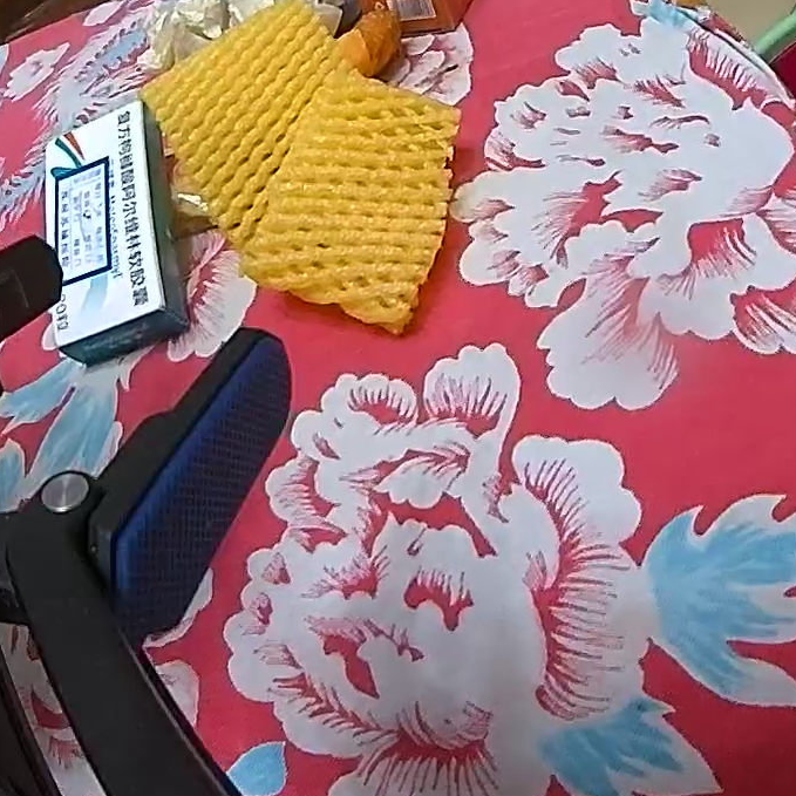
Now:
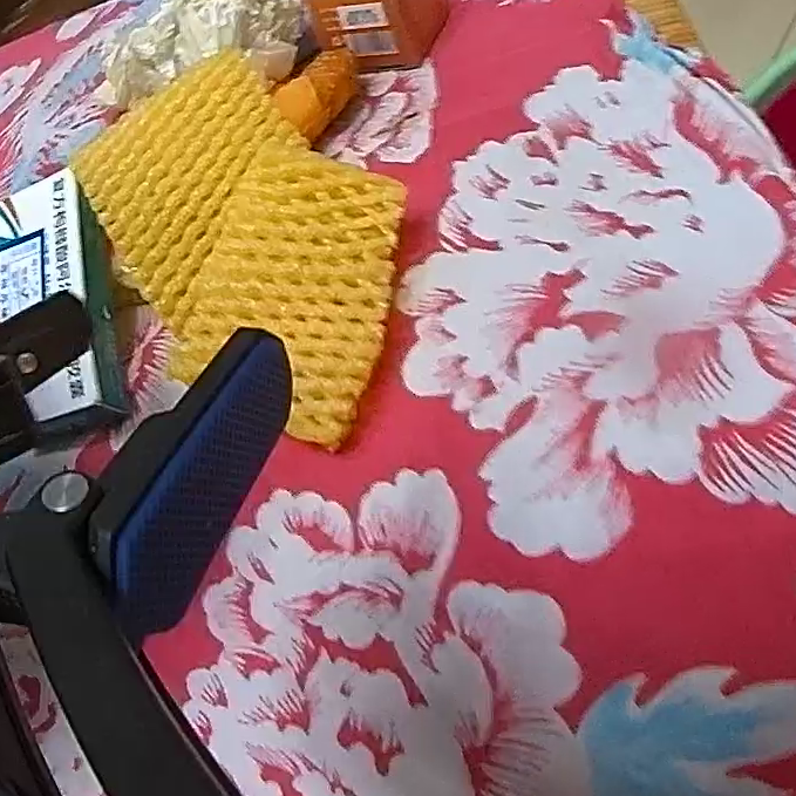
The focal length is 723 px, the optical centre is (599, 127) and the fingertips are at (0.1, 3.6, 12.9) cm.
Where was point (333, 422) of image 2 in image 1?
[400, 303]
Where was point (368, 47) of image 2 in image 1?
[408, 12]
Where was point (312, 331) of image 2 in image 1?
[379, 226]
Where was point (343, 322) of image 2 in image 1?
[408, 218]
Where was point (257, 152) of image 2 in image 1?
[323, 81]
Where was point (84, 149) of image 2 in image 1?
[149, 88]
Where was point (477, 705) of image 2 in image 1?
[545, 547]
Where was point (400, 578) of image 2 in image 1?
[465, 440]
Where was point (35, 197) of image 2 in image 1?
[98, 129]
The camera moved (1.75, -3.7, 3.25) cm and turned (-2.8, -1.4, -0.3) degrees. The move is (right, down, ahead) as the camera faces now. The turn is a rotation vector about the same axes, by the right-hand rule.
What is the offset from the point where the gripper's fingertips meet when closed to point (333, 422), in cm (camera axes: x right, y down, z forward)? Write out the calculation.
Same point in image 1: (400, 303)
Lens distortion: too large to triangulate
Estimated depth ~ 16.8 cm
Right of the camera ~ -6.9 cm
Down from the camera ~ 7.7 cm
From the fingertips = (right, down, depth) - fingertips = (-6.9, 7.7, 16.8) - (0.1, 3.6, 12.9) = (-7.0, 4.1, 3.9) cm
Between the fingers? no
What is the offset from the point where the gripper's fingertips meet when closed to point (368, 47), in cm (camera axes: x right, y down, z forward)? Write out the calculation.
Same point in image 1: (408, 12)
Lens distortion: small
Corrected for the turn = (408, 12) rotated by (2.8, 1.4, 0.3) degrees = (426, -25)
Parallax in y = -25 - 47 = -72 px
Pixels from centre = -25 - 127 = -152 px
Depth = (focal length * move down - pixels from centre * move ahead) / parallax = (723 * (-3.7) - (-152) * 3.25) / (-72) = (-2675.1 - (-494)) / (-72) = -2181.1 / (-72) = 30.3 cm
Right of the camera ~ -10.1 cm
Down from the camera ~ -3.5 cm
From the fingertips = (right, down, depth) - fingertips = (-10.1, -3.5, 30.3) - (0.1, 3.6, 12.9) = (-10.2, -7.1, 17.4) cm
Between the fingers? no
